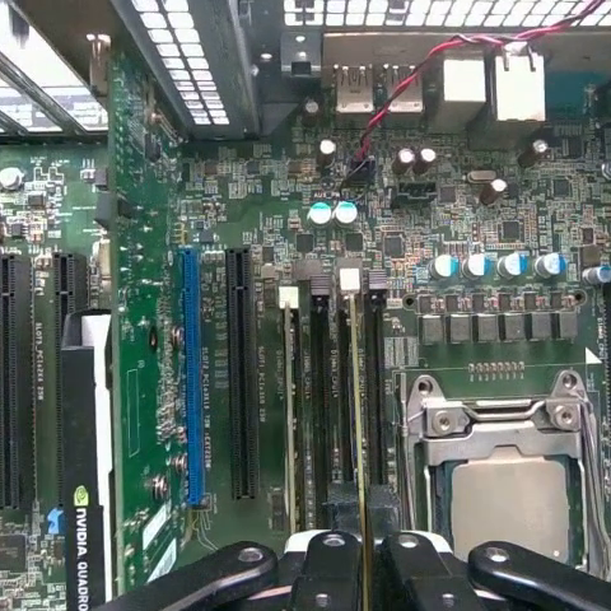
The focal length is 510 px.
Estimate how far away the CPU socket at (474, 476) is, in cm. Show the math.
Actual size ~ 7.4 cm
Opposite edges: (405, 479), (601, 472)
Size in the image = sqrt((601 - 405)**2 + (479 - 472)**2) = 196 px
Depth = focal length * actual size / size in the image = 510 * 7.4 / 196 = 19.3 cm
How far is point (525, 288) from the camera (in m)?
0.193
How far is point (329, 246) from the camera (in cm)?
19.0
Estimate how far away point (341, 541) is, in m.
0.116
